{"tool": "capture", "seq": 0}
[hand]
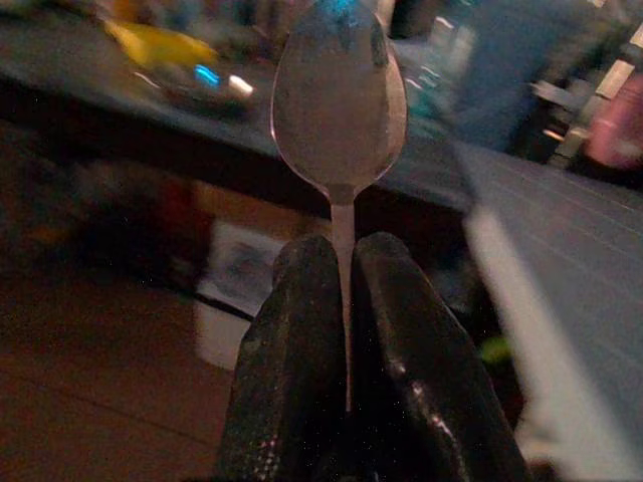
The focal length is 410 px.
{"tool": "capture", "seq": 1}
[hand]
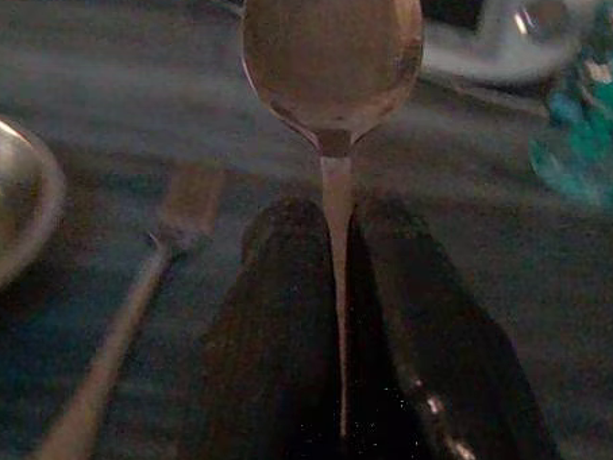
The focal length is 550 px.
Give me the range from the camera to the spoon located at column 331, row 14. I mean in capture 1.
0.114 meters

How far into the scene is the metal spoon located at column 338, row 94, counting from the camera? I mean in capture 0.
0.115 meters

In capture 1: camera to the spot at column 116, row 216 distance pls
0.210 meters

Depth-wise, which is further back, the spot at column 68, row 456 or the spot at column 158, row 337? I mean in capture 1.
the spot at column 158, row 337

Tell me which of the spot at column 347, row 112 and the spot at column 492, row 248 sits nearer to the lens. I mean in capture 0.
the spot at column 347, row 112

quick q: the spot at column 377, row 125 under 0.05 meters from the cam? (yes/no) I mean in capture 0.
no

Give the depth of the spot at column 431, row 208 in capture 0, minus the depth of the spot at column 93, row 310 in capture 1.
0.277 meters

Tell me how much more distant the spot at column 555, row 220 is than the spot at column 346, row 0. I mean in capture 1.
0.157 meters

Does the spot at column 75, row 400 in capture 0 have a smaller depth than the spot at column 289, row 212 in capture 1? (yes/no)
no

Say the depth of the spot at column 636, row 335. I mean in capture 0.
0.263 meters

